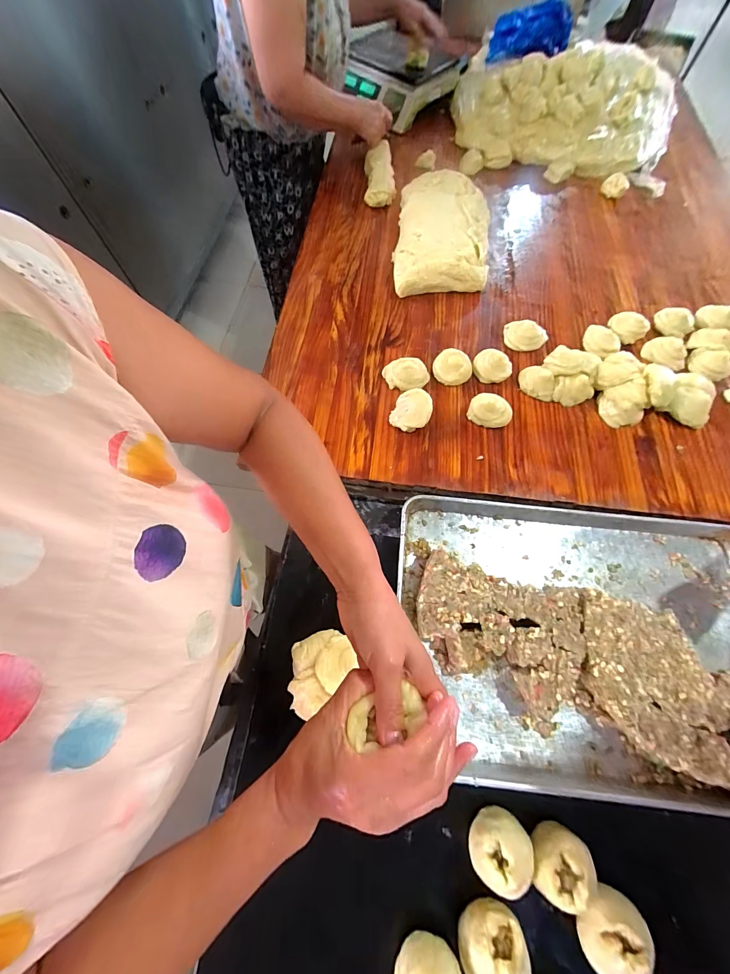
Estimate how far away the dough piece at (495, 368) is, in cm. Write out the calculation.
Opposite edges: (472, 366), (512, 366)
Physical size: about 8.4 cm
Size in the image = 512 - 472 = 40 px
Focal length: about 330 px
Depth = focal length * physical size / size in the image = 330 * 8.4 / 40 = 69.3 cm
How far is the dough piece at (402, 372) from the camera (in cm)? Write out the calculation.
Opposite edges: (381, 374), (429, 374)
Physical size: about 10.2 cm
Size in the image = 429 - 381 = 48 px
Depth = focal length * physical size / size in the image = 330 * 10.2 / 48 = 70.1 cm
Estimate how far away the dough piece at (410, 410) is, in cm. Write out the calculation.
Opposite edges: (390, 413), (432, 413)
Physical size: about 8.2 cm
Size in the image = 432 - 390 = 42 px
Depth = focal length * physical size / size in the image = 330 * 8.2 / 42 = 64.4 cm
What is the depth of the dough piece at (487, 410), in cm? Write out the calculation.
Opposite edges: (466, 411), (512, 411)
Physical size: about 9.0 cm
Size in the image = 512 - 466 = 46 px
Depth = focal length * physical size / size in the image = 330 * 9.0 / 46 = 64.6 cm
